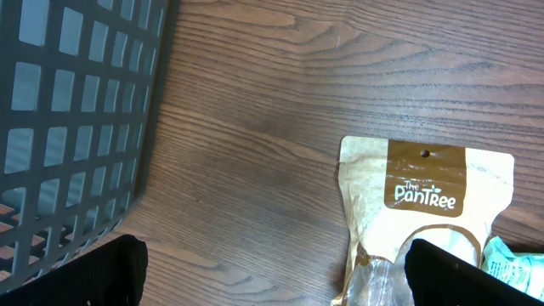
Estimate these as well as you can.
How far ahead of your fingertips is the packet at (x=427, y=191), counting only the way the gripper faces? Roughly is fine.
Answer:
14cm
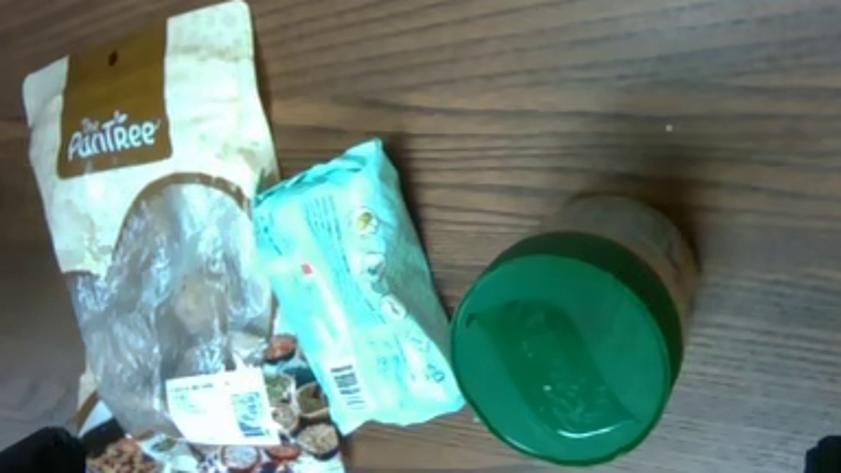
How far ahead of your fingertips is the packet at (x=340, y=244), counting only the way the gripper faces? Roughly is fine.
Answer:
18cm
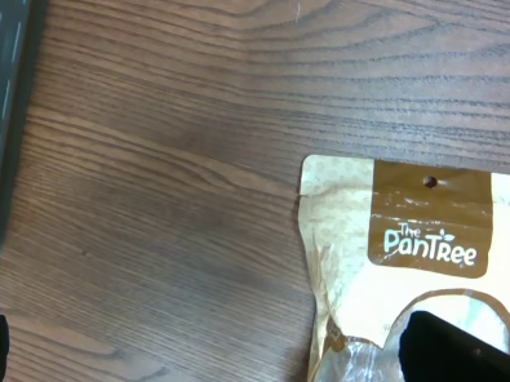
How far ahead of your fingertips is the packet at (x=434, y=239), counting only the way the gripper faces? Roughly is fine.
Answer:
14cm
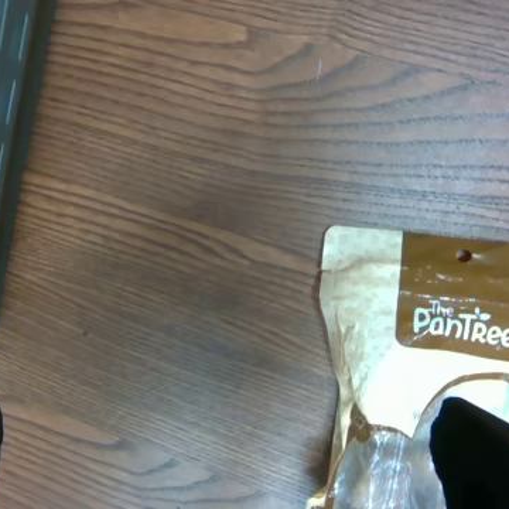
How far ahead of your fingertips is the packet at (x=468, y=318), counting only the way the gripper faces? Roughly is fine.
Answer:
14cm
